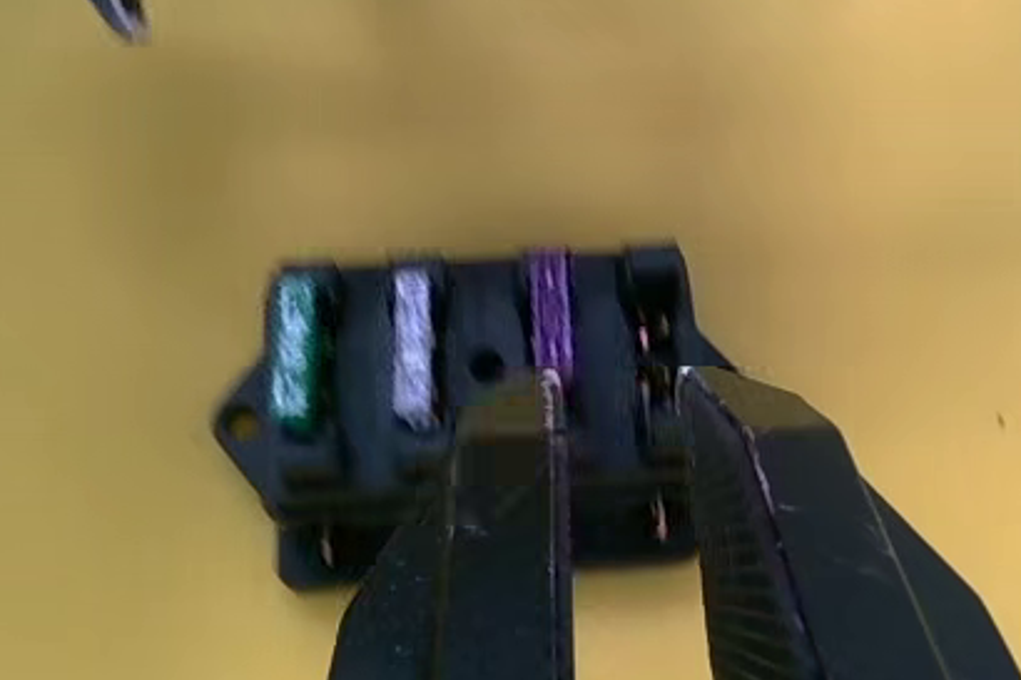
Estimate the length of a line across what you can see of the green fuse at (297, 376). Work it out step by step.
Physical size ≈ 2.4 cm
Endpoints: (297, 275), (297, 434)
Size in the image = 434 - 275 = 159 px
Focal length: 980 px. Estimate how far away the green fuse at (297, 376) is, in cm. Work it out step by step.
Distance = focal length × physical size / size in the image = 980 × 2.4 / 159 = 14.8 cm
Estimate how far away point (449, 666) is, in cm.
6.0
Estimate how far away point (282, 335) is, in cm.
13.9
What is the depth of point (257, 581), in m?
0.14
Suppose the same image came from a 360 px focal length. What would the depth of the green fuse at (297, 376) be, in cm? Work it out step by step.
Distance = focal length × physical size / size in the image = 360 × 2.4 / 159 = 5.4 cm
